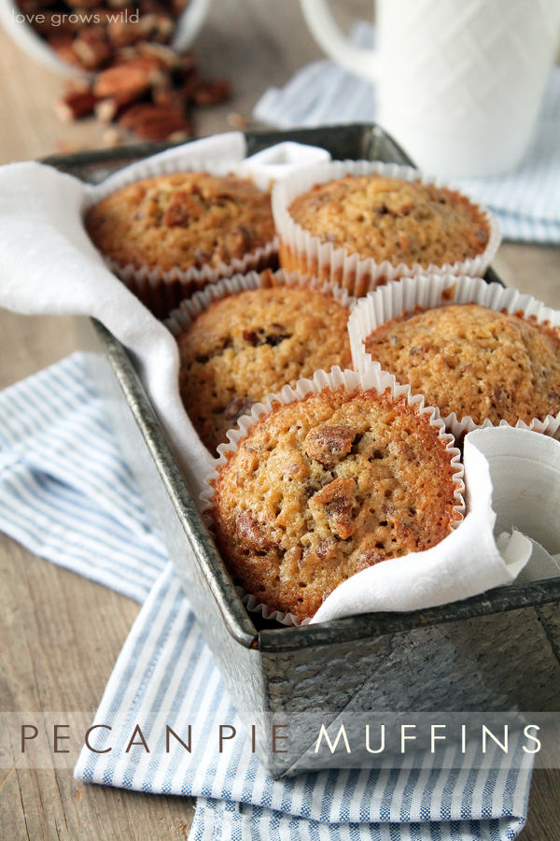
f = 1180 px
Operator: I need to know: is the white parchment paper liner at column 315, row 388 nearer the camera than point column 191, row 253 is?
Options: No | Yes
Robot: Yes
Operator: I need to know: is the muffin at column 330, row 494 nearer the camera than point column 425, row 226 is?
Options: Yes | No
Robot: Yes
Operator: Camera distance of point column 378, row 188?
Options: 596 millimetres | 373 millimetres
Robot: 373 millimetres
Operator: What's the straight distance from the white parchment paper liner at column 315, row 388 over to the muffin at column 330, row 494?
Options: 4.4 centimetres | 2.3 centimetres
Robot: 4.4 centimetres
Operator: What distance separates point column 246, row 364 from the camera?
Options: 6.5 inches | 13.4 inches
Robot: 13.4 inches
